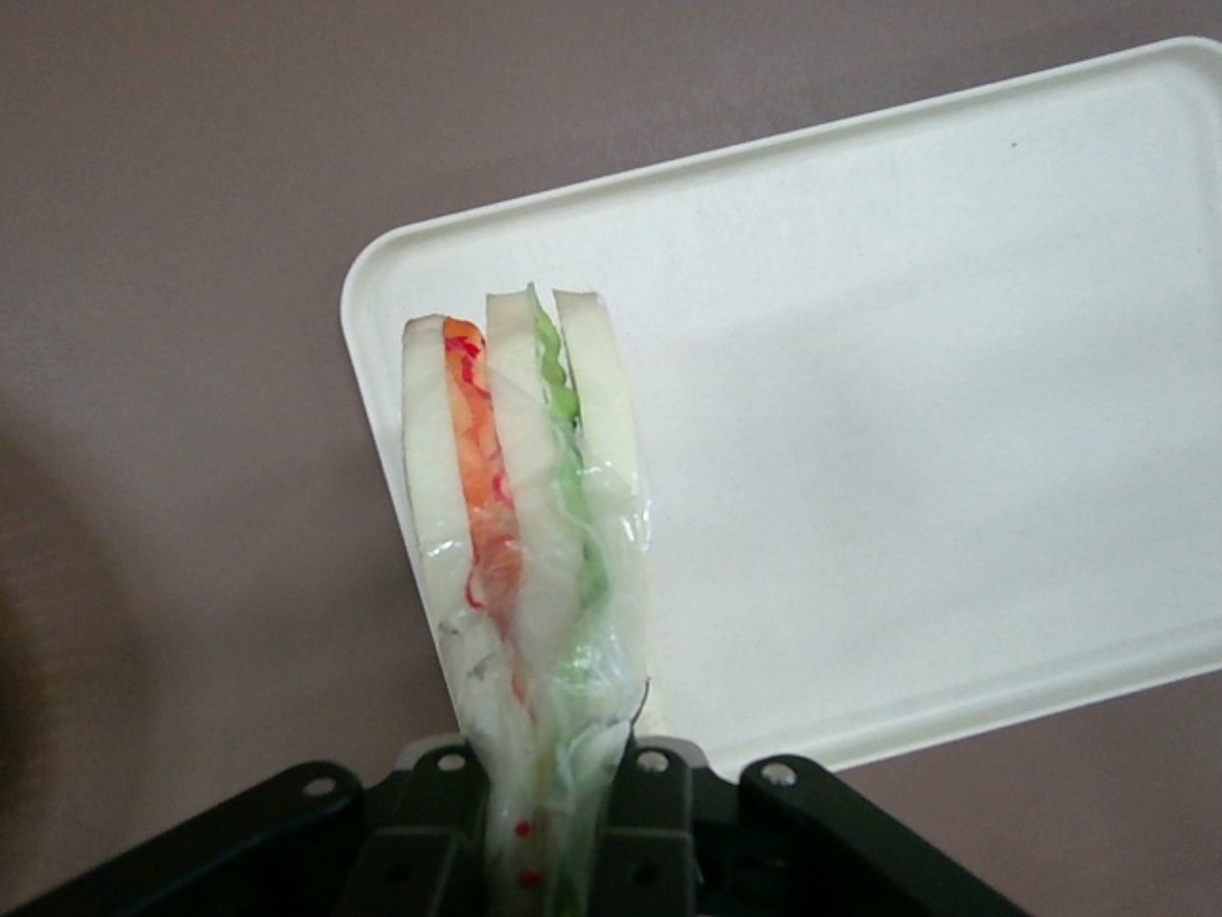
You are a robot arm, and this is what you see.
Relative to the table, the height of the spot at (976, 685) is 0 mm.
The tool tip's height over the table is 158 mm.
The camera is 315 mm above the table.
